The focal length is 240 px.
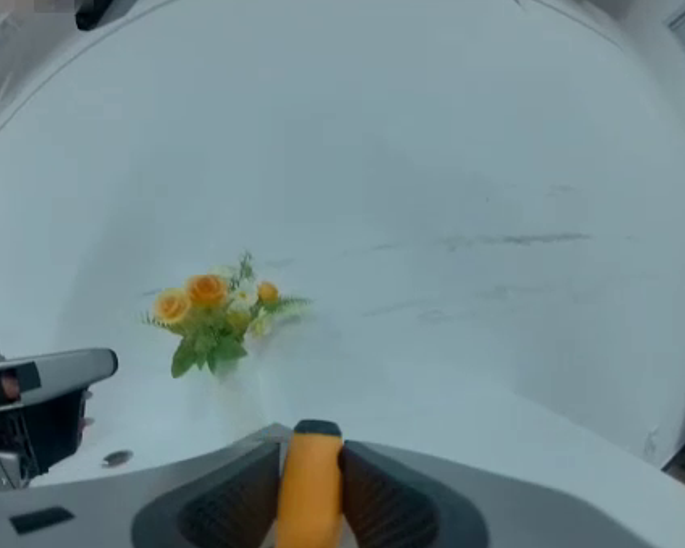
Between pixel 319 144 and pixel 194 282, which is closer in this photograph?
pixel 194 282

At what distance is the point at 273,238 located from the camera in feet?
1.352

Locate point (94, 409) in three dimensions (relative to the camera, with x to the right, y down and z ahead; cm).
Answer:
(-59.0, 29.8, 34.9)

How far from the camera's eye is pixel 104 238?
1.294 ft

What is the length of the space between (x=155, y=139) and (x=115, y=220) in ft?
0.640

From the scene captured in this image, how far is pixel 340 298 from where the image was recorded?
1.333 feet

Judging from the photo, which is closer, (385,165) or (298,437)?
(298,437)

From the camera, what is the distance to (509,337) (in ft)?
1.372

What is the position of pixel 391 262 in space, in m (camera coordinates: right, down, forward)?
(0.083, -0.020, 0.418)

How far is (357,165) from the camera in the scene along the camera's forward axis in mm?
436

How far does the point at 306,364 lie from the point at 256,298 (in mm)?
162

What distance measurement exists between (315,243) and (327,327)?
0.143m

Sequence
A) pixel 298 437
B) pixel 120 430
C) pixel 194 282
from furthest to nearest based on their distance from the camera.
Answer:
pixel 120 430
pixel 194 282
pixel 298 437

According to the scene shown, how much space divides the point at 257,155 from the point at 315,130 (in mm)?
117

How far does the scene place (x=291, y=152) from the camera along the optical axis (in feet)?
1.418

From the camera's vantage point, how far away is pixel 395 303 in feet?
1.347

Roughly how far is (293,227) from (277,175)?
0.103 metres

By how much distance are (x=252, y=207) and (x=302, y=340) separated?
248 millimetres

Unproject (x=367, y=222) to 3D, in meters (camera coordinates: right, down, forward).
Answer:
(0.043, -0.088, 0.424)

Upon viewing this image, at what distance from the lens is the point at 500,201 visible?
44.7cm

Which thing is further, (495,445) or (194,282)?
(495,445)

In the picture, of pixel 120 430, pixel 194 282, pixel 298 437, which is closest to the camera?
pixel 298 437

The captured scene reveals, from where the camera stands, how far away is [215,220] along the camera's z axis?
41.0 cm
